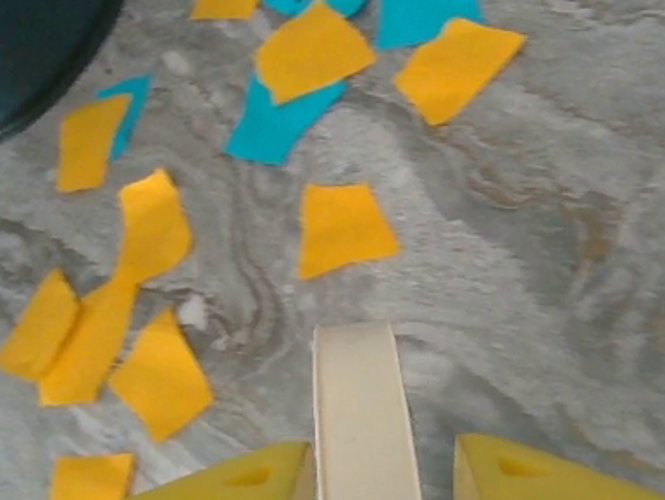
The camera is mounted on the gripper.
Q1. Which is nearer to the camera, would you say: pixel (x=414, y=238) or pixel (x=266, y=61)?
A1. Pixel (x=414, y=238).

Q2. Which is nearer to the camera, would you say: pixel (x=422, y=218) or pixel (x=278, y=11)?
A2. Pixel (x=422, y=218).

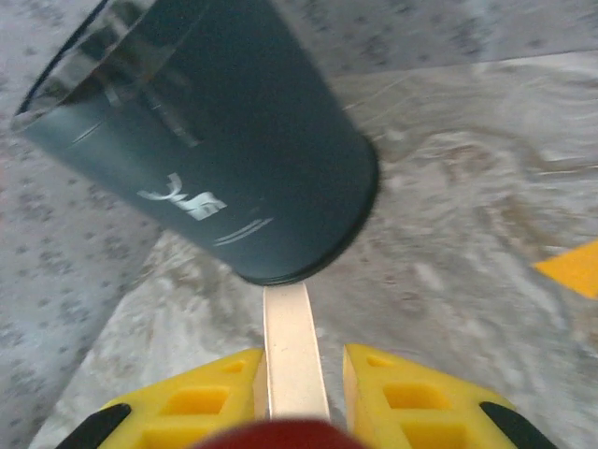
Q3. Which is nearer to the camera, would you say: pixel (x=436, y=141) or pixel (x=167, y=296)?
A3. Pixel (x=436, y=141).

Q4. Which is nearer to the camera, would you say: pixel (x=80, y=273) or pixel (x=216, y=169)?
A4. Pixel (x=216, y=169).

